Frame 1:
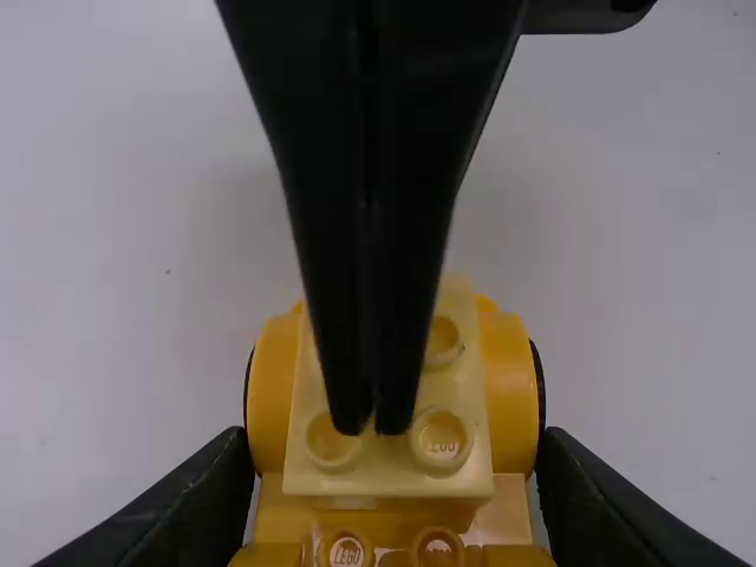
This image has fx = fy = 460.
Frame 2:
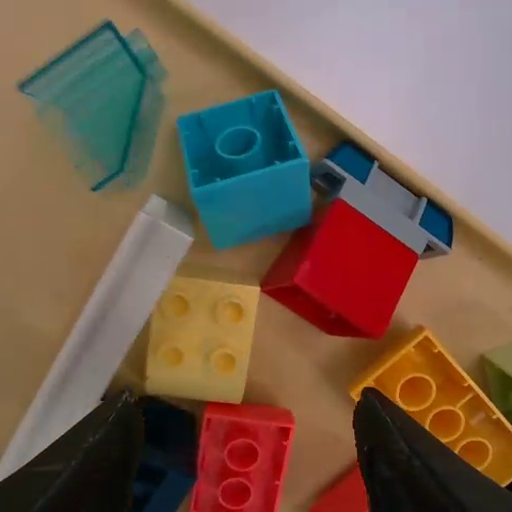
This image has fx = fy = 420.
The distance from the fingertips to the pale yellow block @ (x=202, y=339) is 4.0 centimeters.
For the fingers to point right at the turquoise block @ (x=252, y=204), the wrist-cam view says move up.
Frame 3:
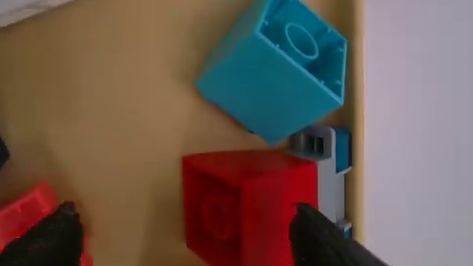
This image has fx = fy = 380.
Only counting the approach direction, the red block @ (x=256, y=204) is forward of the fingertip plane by 0.9 centimeters.
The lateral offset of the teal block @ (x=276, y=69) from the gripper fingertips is 2.5 centimeters right.
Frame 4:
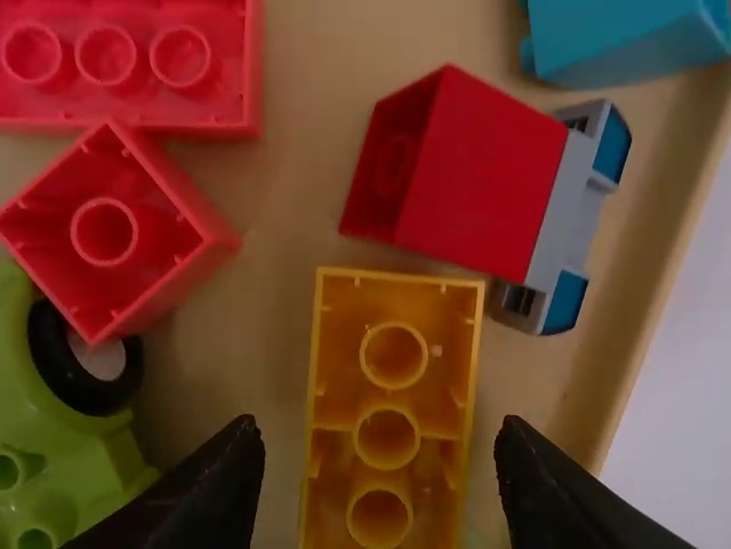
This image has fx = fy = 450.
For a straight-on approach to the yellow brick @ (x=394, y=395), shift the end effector 0.3 centimeters right and 1.2 centimeters up.
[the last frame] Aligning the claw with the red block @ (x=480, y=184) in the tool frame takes 1.9 centimeters right and 5.2 centimeters up.
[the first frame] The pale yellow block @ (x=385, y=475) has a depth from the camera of 7.2 centimeters.
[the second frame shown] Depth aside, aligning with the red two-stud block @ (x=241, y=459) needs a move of 0.2 centimeters left and 5.6 centimeters down.
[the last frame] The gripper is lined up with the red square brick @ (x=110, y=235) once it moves 5.5 centimeters left and 4.0 centimeters up.
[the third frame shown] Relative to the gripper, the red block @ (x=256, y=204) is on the right.
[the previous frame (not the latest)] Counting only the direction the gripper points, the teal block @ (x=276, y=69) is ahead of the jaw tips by 2.4 centimeters.
